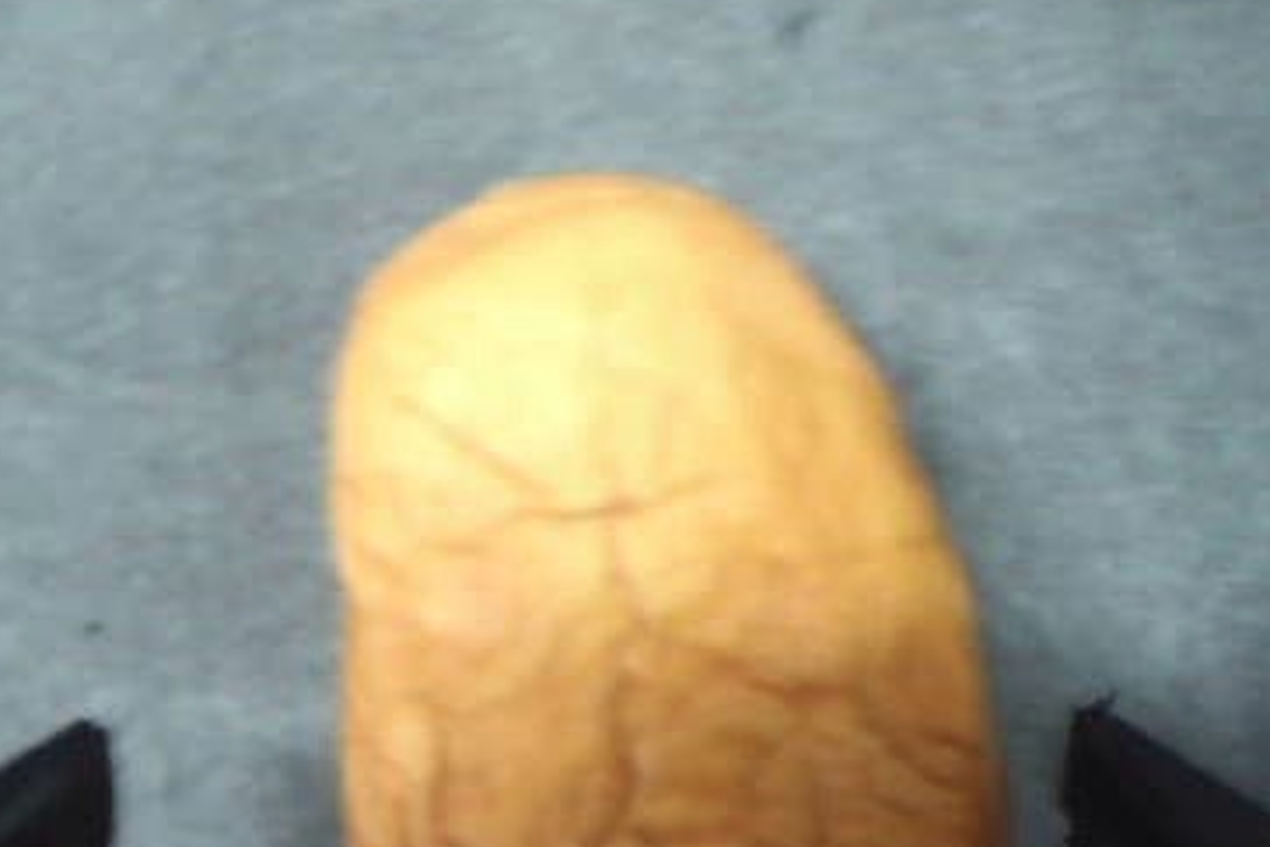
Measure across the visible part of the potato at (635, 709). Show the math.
Actual size ≈ 5.2 cm
Opposite edges: (344, 720), (980, 696)
Apparent size = √((980 − 344)² + (720 − 696)²) = 636 px
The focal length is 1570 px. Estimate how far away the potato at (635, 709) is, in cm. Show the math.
Distance from the camera = focal length × actual size / apparent size = 1570 × 5.2 / 636 = 12.8 cm
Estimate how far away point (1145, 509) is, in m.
0.163
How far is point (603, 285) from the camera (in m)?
0.131
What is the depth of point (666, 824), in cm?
11.7
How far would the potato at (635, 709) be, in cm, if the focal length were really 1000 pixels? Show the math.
Distance from the camera = focal length × actual size / apparent size = 1000 × 5.2 / 636 = 8.2 cm
